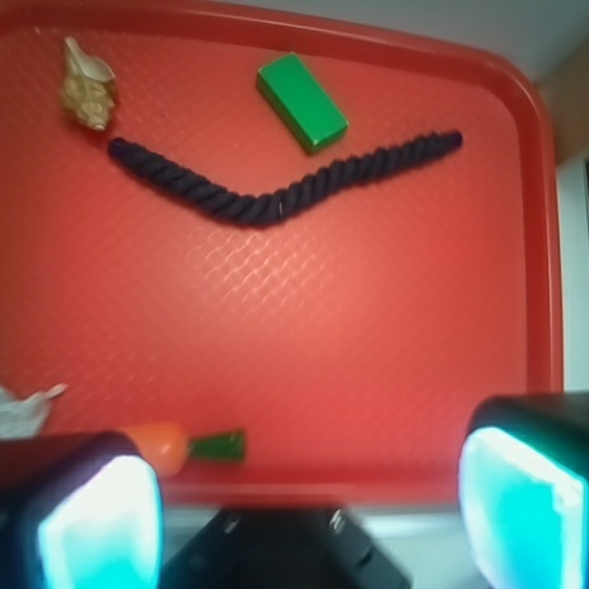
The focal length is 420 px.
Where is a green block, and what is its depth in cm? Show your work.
Position in the image: (286, 83)
Edge pixels: (271, 63), (332, 141)
Span in pixels = √((332 − 271)² + (141 − 63)²) = 99 px
Physical span ≈ 6.2 cm
Distance from the camera = focal length × physical span ÷ span in pixels = 420 × 6.2 ÷ 99 = 26.3 cm
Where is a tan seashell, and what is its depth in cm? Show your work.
Position in the image: (88, 89)
Edge pixels: (64, 82), (114, 86)
Span in pixels = √((114 − 64)² + (86 − 82)²) = 50 px
Physical span ≈ 2.7 cm
Distance from the camera = focal length × physical span ÷ span in pixels = 420 × 2.7 ÷ 50 = 22.7 cm
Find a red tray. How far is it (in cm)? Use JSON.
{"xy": [349, 331], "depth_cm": 26.0}
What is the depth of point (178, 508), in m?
0.231
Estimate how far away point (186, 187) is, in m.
0.237
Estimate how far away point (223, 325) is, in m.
0.245
